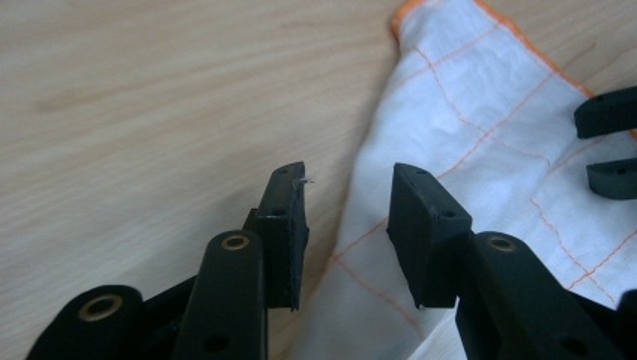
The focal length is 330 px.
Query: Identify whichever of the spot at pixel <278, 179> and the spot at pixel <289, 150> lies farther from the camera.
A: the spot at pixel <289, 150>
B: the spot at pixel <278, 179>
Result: A
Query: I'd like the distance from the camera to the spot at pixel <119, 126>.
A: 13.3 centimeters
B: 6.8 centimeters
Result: A
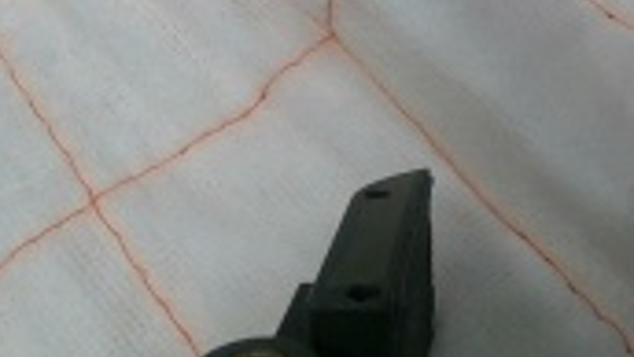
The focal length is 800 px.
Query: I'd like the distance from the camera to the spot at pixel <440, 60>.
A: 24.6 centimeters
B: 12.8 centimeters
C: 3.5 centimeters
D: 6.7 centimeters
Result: B
